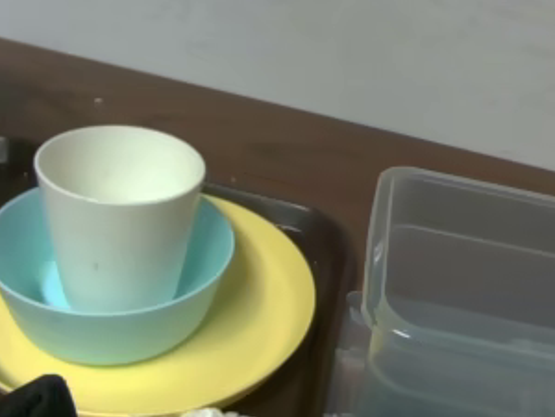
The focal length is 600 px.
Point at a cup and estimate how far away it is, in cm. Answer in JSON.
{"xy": [119, 173], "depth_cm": 30.5}
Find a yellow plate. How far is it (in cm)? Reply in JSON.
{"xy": [202, 375], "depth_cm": 29.0}
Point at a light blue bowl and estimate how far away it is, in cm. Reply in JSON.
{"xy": [124, 338], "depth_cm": 27.7}
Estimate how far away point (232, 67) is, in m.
0.604
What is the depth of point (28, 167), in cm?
42.0
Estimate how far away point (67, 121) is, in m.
0.498
